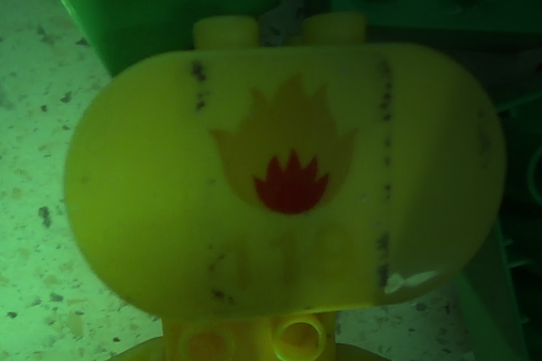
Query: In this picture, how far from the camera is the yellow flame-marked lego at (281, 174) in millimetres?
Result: 58 millimetres.
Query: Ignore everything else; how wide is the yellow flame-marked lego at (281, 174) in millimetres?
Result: 37 millimetres.
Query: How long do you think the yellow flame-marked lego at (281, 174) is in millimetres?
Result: 61 millimetres.
